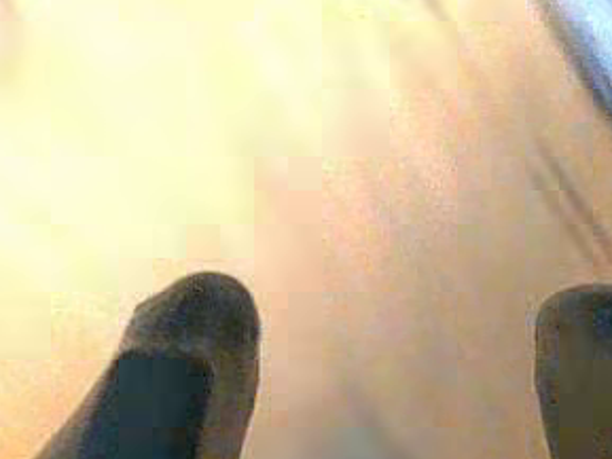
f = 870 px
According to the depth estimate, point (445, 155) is 32.3 cm from the camera.
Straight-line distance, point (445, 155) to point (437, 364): 7.9 cm.
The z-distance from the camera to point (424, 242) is 30.4 cm.
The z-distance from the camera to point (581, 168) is 37.5 cm.
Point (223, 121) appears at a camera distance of 29.0 cm.
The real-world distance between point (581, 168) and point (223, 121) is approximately 17.1 cm.
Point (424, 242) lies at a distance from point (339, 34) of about 8.6 cm.
